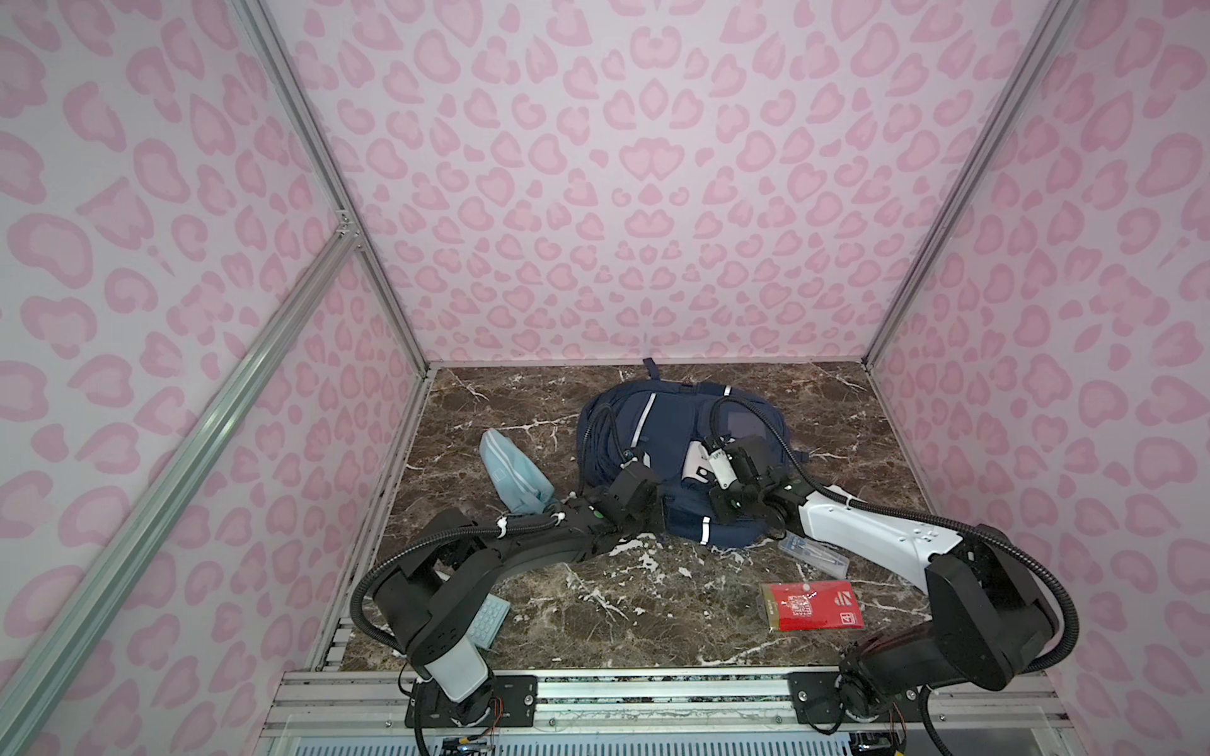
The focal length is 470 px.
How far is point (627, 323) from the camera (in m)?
1.18
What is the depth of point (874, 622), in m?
0.82
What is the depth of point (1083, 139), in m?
0.70
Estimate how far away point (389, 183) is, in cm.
91.3
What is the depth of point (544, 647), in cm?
80.4
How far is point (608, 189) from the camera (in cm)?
93.0
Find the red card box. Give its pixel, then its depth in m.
(790, 607), 0.835 m
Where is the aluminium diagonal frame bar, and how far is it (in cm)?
(344, 236), 91.3 cm
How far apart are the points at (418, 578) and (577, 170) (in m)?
0.76
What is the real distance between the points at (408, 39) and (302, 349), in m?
0.54
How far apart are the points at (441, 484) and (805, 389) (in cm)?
88.3
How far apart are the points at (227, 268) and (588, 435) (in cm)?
65.4
